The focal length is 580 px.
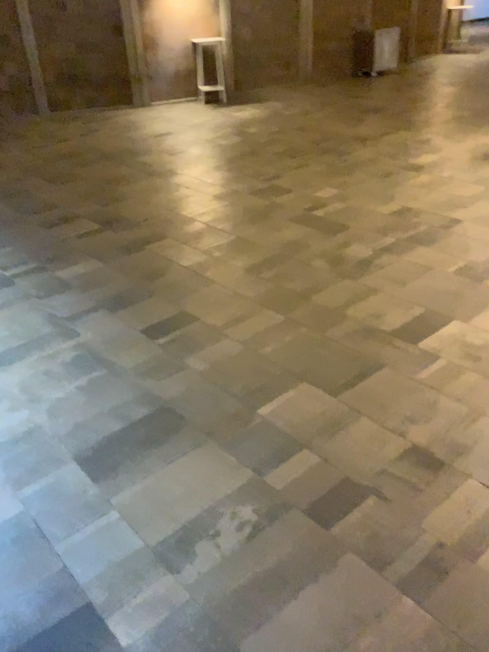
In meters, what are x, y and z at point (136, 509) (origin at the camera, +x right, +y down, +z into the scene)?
(-0.49, 0.82, 2.62)

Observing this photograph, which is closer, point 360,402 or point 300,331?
point 360,402

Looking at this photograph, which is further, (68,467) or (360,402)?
(360,402)

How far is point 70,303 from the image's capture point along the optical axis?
4387mm

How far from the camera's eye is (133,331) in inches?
157

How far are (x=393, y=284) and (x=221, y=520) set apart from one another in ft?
8.19

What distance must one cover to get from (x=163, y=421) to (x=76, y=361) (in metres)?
0.89

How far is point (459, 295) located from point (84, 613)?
3203mm

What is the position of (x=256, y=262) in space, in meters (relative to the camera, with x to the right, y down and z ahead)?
(0.10, -0.53, 4.85)

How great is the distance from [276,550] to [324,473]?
0.49 m

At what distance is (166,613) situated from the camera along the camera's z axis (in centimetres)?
219

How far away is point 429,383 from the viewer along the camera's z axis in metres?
3.32

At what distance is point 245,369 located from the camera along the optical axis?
11.6 ft

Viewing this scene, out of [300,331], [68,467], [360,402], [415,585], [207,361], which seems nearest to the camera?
[415,585]

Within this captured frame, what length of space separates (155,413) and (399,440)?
130cm

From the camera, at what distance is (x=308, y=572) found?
7.57 feet

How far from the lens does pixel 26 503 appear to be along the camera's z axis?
2.68 m

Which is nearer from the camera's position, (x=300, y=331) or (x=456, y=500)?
(x=456, y=500)

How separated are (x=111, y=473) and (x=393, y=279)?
2658mm

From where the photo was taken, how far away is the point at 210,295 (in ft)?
14.4

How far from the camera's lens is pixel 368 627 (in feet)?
6.88

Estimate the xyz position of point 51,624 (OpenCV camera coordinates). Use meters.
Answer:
(-0.72, 1.10, 2.17)

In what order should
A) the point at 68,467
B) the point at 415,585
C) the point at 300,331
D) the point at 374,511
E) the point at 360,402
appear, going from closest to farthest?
1. the point at 415,585
2. the point at 374,511
3. the point at 68,467
4. the point at 360,402
5. the point at 300,331
